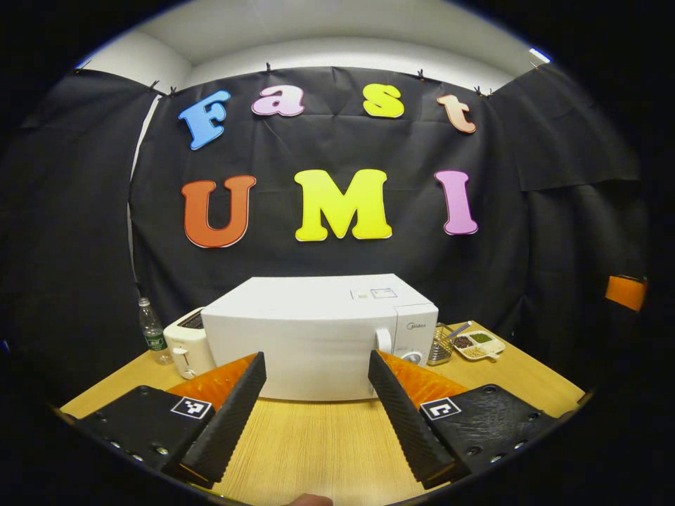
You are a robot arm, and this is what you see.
Query: For this image, is the camera closer to the surface at x=452, y=350 or not, when compared with the surface at x=449, y=159?
Result: Yes
Query: Which is further off, the surface at x=304, y=302 or the surface at x=433, y=177? Tell me briefly.
Result: That's the surface at x=433, y=177.
Query: Checking: how far is the surface at x=375, y=177 from my camera right now? Tell me briefly.
Result: The depth is 29.5 in.
